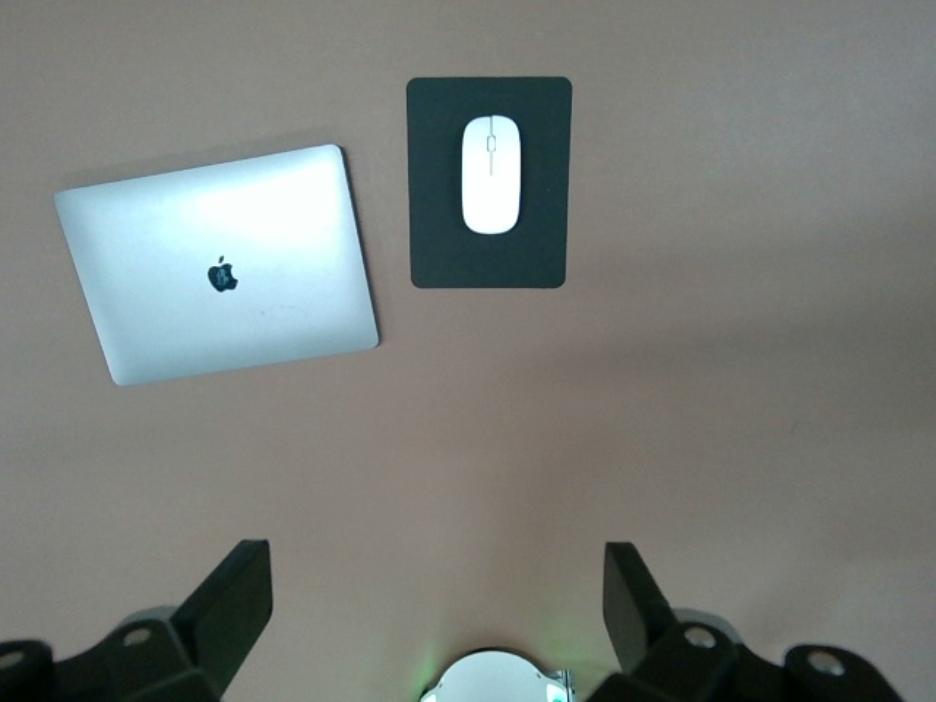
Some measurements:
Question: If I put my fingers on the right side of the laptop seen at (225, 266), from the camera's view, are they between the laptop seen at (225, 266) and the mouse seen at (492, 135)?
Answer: yes

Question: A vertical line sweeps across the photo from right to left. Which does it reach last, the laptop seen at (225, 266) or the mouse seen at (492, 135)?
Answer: the laptop

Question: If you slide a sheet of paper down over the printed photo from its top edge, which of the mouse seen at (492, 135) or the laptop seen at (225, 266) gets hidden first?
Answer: the mouse

